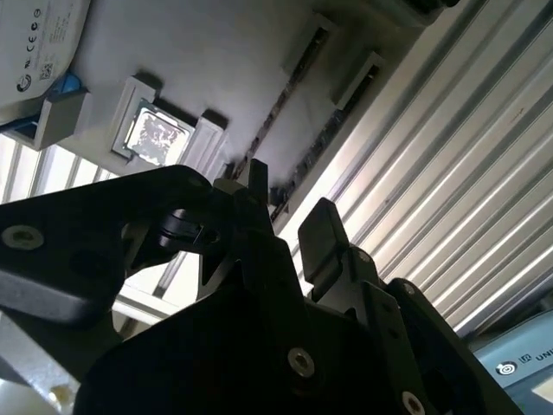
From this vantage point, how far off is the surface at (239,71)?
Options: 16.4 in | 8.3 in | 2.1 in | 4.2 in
8.3 in
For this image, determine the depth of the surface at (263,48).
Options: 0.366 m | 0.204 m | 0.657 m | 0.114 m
0.204 m
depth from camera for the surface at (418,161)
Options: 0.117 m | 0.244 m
0.244 m
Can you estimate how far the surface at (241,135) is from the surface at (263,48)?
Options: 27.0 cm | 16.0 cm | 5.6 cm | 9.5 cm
5.6 cm
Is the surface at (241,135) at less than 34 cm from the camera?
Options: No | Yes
Yes
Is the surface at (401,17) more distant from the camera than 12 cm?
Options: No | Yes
Yes
